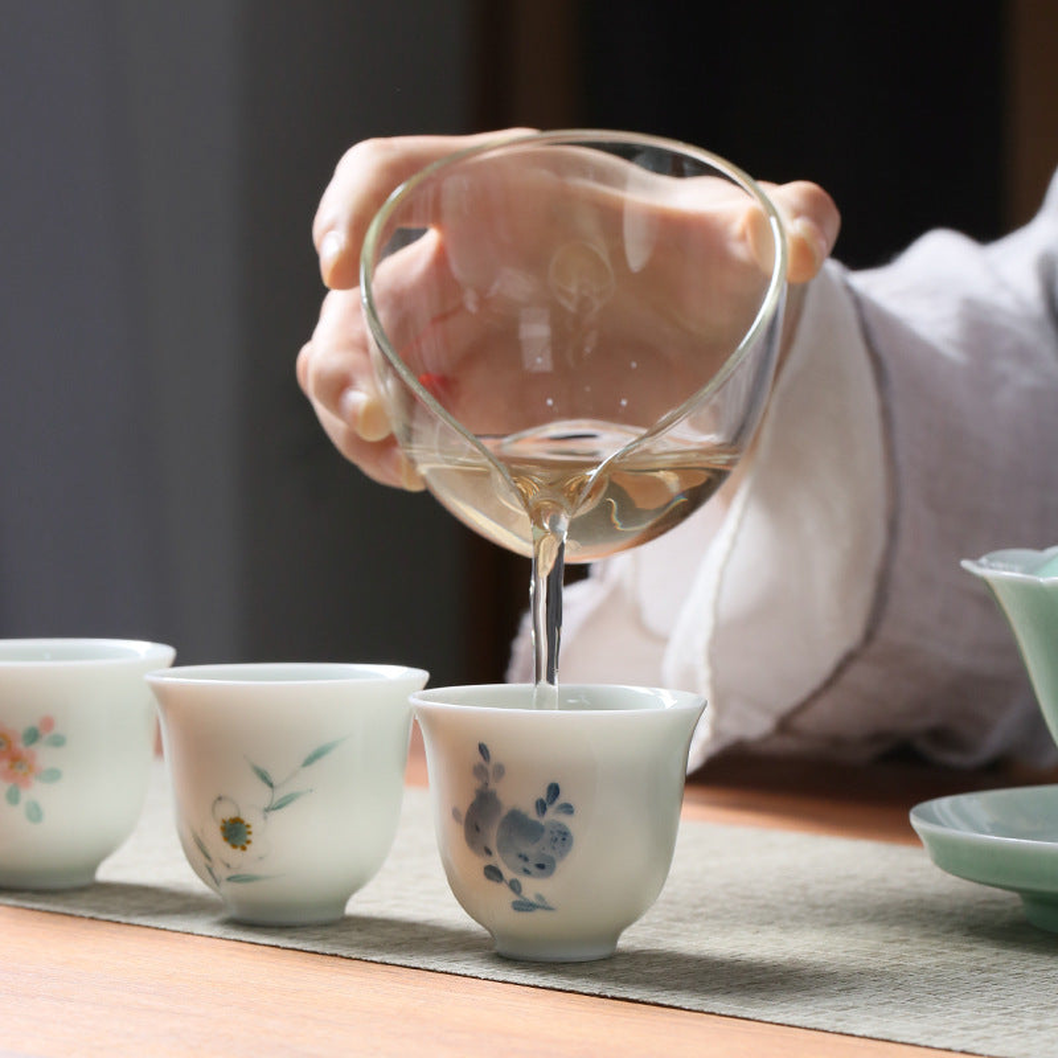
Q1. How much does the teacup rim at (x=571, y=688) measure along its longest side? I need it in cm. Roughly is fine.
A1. ~6 centimetres

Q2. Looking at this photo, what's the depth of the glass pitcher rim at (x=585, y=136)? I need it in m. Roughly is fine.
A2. ~0.55 metres

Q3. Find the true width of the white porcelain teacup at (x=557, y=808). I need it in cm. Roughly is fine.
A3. ~6 centimetres

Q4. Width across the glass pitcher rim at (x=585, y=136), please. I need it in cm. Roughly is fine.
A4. ~10 centimetres

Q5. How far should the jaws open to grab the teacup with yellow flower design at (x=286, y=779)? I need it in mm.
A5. ~57 millimetres

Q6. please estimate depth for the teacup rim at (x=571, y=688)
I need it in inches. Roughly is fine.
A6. ~20 inches

